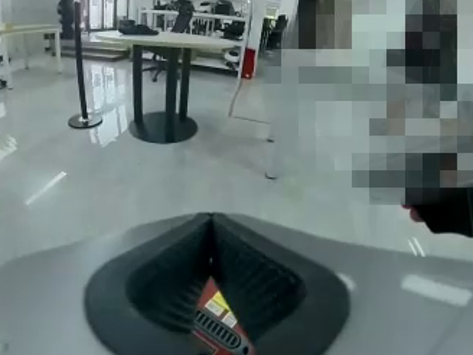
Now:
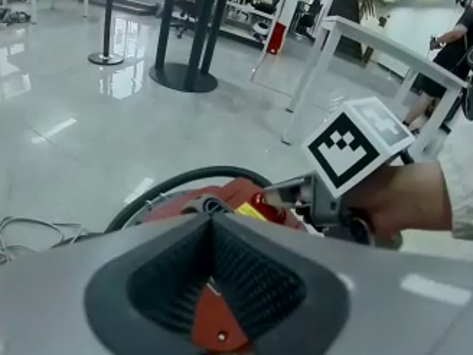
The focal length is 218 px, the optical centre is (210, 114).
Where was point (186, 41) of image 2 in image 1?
[161, 84]
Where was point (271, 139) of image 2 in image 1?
[256, 177]
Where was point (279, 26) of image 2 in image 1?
[248, 51]
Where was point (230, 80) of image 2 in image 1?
[208, 119]
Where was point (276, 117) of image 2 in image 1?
[258, 152]
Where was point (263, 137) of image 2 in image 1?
[248, 177]
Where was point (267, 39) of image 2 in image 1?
[239, 66]
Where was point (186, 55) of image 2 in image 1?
[163, 102]
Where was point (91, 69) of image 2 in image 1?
[73, 136]
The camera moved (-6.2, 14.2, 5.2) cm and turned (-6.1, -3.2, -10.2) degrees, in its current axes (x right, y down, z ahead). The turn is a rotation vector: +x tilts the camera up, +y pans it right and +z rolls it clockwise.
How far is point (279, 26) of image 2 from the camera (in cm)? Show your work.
Match in image 1: (248, 51)
Lens distortion: too large to triangulate
Estimated depth ≈ 316.7 cm
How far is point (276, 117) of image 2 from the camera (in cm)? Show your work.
Match in image 1: (258, 152)
Lens distortion: small
Corrected for the turn = (258, 152) rotated by (6.1, 3.2, 10.2) degrees = (265, 138)
Disparity in y = 138 − 117 = 21 px
Pixels from centre = 138 − 114 = 24 px
Depth = (focal length × move down − pixels from centre × move ahead) ÷ disparity = (218 × 14.2 − 24 × 5.2) ÷ 21 = (3095.6 − 124.8) ÷ 21 = 2970.8 ÷ 21 = 141.5 cm
